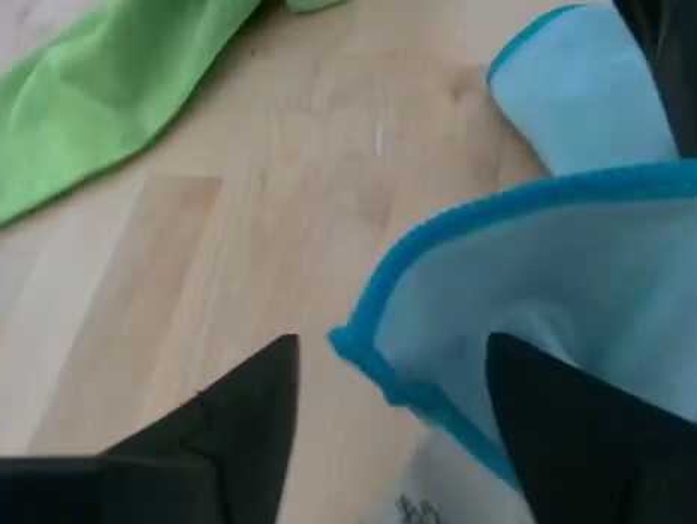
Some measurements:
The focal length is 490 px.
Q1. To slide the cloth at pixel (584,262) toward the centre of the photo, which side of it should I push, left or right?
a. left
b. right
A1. b

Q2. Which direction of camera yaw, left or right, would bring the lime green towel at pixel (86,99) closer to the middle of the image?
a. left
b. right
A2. a

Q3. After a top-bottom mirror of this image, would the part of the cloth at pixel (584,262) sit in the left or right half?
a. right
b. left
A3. a

